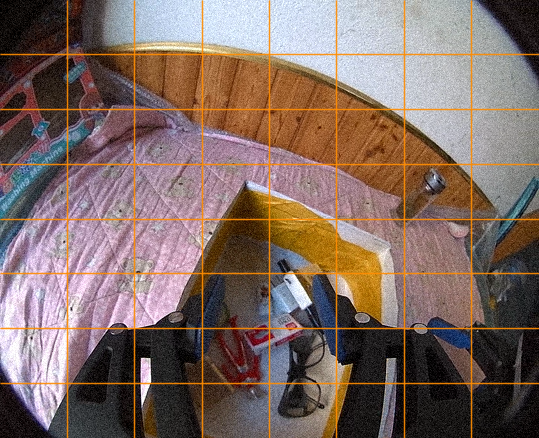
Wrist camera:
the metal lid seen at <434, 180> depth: 38.4 centimetres.
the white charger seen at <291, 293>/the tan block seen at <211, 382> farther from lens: The white charger.
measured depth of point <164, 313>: 23.5 centimetres.
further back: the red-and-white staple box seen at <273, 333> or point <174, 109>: Point <174, 109>.
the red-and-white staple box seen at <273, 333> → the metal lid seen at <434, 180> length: 49.8 centimetres.
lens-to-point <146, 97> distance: 38.7 centimetres.
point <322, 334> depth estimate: 27.2 centimetres.
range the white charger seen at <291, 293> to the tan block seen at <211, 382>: 16.5 centimetres.
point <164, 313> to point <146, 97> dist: 49.1 centimetres.
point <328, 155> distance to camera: 53.4 centimetres.
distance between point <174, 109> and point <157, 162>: 17.4 centimetres.
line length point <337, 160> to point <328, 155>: 3.3 centimetres.
